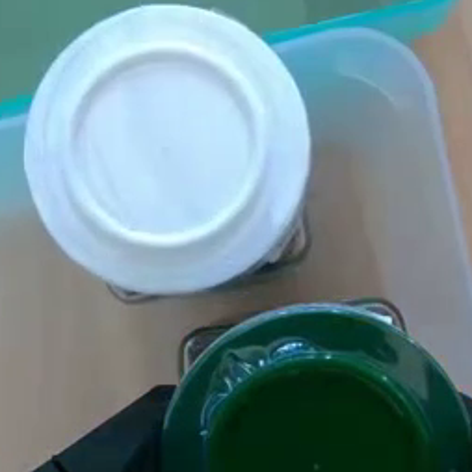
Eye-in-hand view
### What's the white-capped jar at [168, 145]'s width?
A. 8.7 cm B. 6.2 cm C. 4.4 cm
C. 4.4 cm

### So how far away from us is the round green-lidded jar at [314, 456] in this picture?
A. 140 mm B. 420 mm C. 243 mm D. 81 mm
D. 81 mm

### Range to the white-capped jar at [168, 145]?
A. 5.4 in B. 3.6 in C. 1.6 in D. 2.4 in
B. 3.6 in

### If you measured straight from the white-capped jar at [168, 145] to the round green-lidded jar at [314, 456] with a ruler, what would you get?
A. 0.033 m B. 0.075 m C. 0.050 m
C. 0.050 m

